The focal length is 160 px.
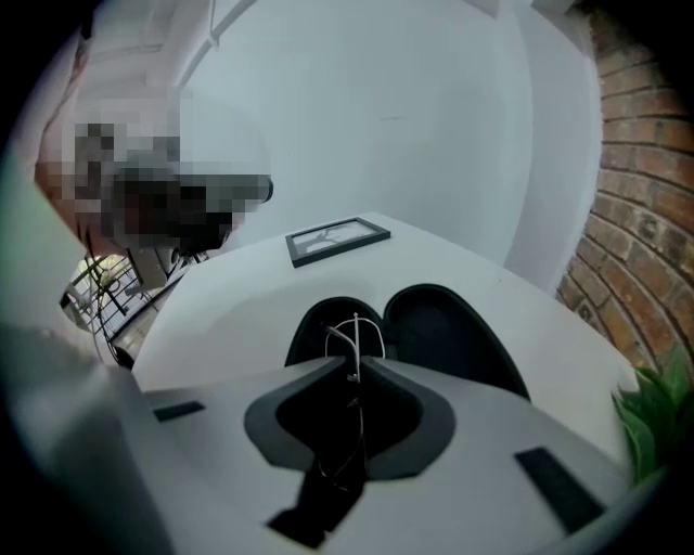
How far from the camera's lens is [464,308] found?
4.42 inches

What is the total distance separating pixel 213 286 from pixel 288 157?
674 mm

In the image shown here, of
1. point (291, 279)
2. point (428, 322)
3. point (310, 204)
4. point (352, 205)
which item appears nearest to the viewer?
point (428, 322)

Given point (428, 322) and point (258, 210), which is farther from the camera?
point (258, 210)

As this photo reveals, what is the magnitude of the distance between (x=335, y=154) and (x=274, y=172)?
36.9cm

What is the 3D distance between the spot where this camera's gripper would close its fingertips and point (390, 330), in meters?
0.053

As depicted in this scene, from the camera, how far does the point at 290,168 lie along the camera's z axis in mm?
661

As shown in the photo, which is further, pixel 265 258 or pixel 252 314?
pixel 265 258

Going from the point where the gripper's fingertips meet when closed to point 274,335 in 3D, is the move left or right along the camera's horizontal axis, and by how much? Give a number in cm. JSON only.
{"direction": "left", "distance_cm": 7.9}

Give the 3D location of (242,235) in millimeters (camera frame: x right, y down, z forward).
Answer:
(-858, -316, 1132)

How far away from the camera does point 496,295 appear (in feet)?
0.545

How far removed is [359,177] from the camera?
562 mm

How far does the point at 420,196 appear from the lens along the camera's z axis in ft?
1.666

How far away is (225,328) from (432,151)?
67.0cm

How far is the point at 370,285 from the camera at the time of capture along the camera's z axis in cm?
21.7

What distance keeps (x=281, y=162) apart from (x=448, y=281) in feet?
2.818

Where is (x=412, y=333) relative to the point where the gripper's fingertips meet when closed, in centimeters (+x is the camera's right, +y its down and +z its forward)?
(6.1, -0.2, 2.8)

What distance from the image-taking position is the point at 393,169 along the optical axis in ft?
1.633

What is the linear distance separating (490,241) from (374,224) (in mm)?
419

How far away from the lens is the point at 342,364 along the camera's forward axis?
91 mm

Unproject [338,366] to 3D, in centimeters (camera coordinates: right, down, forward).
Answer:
(-0.7, 5.3, 8.8)

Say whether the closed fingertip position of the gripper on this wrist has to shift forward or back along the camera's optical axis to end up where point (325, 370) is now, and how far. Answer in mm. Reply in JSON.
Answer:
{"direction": "back", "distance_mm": 25}

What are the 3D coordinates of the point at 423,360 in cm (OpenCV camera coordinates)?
(5.8, 6.8, 11.6)

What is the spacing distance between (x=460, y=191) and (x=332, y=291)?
0.527 m

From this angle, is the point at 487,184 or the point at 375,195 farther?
the point at 375,195

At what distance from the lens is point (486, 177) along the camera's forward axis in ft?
1.218

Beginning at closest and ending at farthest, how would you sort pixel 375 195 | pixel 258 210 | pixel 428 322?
1. pixel 428 322
2. pixel 375 195
3. pixel 258 210
